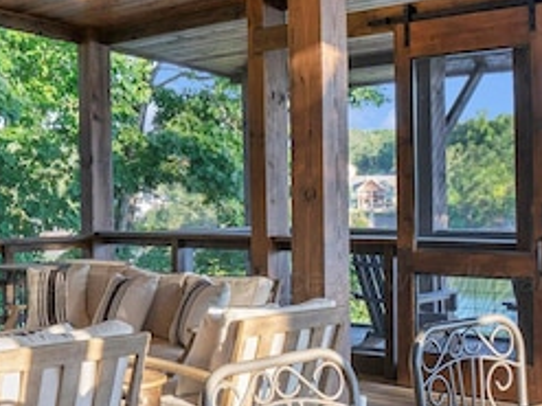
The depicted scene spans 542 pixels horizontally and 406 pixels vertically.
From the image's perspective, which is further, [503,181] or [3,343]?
[503,181]

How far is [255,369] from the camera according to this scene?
2476 mm

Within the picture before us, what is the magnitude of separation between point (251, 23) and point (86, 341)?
15.7 feet

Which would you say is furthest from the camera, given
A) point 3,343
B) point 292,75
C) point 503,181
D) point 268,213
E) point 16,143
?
point 16,143

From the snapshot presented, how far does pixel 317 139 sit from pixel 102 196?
472cm

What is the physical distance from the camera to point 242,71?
402 inches

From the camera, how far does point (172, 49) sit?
9.85 metres

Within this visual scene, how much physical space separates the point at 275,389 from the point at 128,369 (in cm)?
173

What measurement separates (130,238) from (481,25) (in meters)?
3.95

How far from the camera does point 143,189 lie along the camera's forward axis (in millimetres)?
11125

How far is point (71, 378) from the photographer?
3927 mm

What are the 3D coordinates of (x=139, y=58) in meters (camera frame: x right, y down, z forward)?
(-1.36, -1.48, 11.00)

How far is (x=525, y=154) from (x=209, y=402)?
16.0 ft

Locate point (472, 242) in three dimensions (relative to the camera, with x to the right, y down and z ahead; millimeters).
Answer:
(1300, 261, 6957)

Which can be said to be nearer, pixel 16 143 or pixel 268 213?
pixel 268 213

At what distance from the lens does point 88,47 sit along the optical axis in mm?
9814

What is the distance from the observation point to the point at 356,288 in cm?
784

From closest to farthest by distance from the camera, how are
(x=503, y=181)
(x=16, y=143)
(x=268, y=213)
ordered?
(x=503, y=181) < (x=268, y=213) < (x=16, y=143)

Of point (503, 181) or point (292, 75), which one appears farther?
point (503, 181)

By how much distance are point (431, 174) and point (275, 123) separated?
1.52 metres

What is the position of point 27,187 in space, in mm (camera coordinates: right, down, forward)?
(-2701, -169, 11712)

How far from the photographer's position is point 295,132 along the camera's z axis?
18.2 ft

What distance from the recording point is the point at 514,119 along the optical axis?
6.81m
